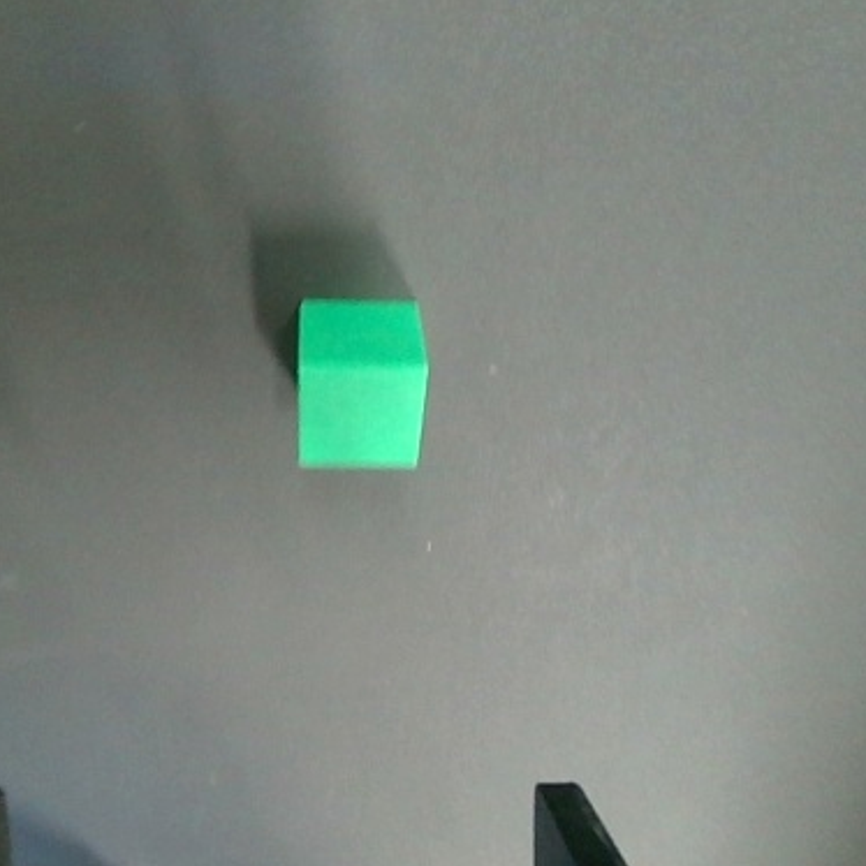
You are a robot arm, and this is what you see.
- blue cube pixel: can't see any blue cube
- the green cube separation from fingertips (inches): 4.8
